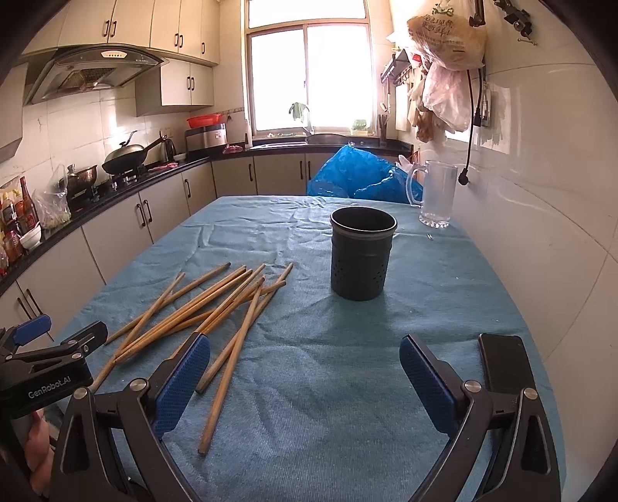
Query: Camera distance of the point at [151, 348] in millimeters? Return JSON.
Result: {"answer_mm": 227}
Query: Which is nearer in depth, the point at [326, 414] or the point at [425, 304]? Return JSON.
Result: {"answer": "point at [326, 414]"}
Query: Estimate how far from the lens the point at [286, 405] is. Give it in millimeters. Return JSON.
Result: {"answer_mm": 181}
Query: The point at [272, 425] — depth in millimeters? Return JSON.
Result: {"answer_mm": 164}
Query: In terms of distance from the camera, does the point at [343, 402] exceed the point at [163, 147]? Return JSON.
Result: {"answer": false}
Query: What's the distance between the point at [286, 405] and the point at [425, 304] in millimeters? Return JSON.
Result: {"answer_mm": 216}
Query: Now find how far the point at [343, 402] is from the point at [151, 348]. Give it in millimeters. Return JSON.
Result: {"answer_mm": 222}
